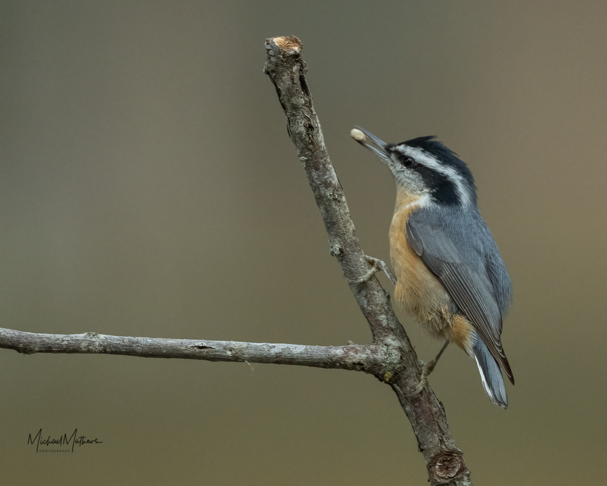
1. Grasp planning: width of the bird at [445, 255]?
The bird at [445, 255] measures 3.8 centimeters across.
2. Can you tell how far the bird at [445, 255] is from the camera?
The depth of the bird at [445, 255] is 27.4 centimeters.
